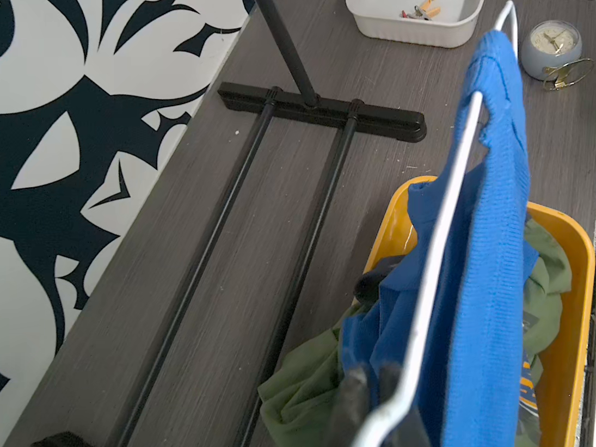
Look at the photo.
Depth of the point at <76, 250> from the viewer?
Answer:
646 millimeters.
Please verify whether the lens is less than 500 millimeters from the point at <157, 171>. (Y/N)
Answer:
N.
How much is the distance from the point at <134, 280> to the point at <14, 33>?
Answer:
350 millimeters.
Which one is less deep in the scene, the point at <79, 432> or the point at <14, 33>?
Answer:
The point at <14, 33>.
